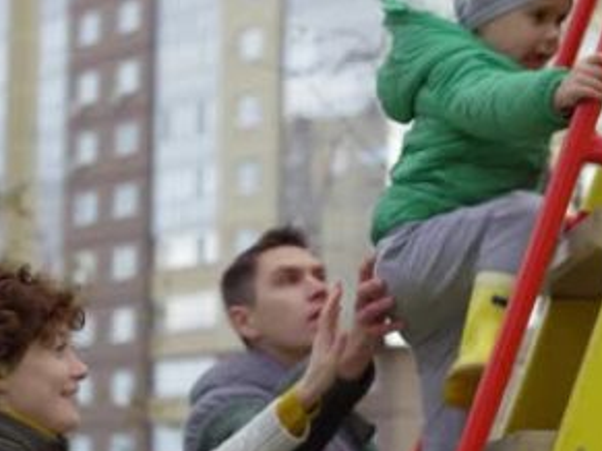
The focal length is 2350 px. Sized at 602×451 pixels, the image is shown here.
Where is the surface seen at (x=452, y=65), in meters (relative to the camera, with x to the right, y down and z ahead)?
(0.25, -0.26, 3.86)

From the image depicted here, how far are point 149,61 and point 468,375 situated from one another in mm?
61021

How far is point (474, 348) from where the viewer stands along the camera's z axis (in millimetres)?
3698

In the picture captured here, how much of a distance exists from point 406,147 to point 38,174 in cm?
6472

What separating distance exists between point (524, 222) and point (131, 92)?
6165 centimetres

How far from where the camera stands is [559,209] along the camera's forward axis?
3394mm

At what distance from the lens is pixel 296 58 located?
61.9m

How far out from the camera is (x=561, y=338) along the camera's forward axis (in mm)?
4031

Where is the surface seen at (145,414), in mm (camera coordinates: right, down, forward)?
(-1587, 1938, 24104)

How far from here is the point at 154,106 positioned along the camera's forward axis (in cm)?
6416

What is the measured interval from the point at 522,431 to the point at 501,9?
755mm

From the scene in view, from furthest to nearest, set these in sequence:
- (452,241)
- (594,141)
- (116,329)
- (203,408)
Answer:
(116,329), (203,408), (452,241), (594,141)

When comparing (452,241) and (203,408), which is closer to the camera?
(452,241)

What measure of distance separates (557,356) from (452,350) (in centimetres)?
20

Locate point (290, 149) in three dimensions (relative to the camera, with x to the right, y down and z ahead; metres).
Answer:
(-0.25, -1.85, 57.60)

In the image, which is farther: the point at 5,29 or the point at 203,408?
the point at 5,29

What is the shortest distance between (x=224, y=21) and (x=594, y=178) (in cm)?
5741

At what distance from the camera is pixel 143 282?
6491 cm

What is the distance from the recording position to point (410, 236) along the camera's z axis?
4066 millimetres

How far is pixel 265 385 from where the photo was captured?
4824 mm

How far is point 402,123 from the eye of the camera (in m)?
4.16

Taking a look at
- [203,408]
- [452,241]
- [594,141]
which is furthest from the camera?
[203,408]

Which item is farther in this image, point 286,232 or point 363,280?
point 286,232
